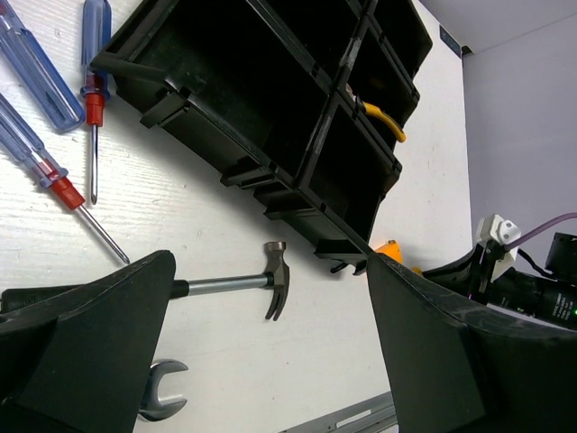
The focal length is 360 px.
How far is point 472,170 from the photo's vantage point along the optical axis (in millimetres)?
836

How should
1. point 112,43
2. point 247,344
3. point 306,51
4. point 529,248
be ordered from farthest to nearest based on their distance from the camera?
point 529,248
point 247,344
point 306,51
point 112,43

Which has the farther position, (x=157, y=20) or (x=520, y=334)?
(x=157, y=20)

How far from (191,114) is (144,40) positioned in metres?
0.068

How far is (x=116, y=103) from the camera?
0.290 metres

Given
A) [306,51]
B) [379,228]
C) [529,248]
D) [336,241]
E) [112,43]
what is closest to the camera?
[112,43]

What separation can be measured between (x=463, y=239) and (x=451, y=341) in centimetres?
72.7

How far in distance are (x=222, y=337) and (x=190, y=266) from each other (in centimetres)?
7.6

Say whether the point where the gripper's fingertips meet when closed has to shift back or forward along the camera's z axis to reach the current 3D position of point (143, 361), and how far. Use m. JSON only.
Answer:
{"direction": "back", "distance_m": 0.029}

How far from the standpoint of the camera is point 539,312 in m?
0.450

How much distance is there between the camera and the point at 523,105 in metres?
0.773

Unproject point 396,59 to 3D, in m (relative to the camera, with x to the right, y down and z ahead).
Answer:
(0.141, -0.197, 0.434)

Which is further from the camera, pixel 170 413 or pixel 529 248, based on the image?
pixel 529 248

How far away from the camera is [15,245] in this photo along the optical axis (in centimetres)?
23.8

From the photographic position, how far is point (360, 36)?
384mm

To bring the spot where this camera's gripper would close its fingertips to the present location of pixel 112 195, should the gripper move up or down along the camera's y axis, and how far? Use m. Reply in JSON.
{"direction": "up", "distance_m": 0.037}

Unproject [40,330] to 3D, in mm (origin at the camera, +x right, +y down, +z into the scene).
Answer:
(-48, 22, 70)

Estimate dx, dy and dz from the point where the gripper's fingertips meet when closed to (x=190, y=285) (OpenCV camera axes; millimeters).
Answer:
(-75, 41, 161)

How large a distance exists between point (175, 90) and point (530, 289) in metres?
0.483

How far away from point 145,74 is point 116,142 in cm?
7.2

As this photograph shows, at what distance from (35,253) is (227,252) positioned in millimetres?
158

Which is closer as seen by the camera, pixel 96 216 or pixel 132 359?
pixel 132 359

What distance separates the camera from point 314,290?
0.424 m

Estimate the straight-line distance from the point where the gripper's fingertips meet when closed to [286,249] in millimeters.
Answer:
251

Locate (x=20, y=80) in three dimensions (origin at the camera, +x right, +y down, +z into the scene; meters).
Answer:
(-0.185, -0.099, 0.248)

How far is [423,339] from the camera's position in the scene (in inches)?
3.57

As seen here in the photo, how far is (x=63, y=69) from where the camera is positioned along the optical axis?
0.265 meters
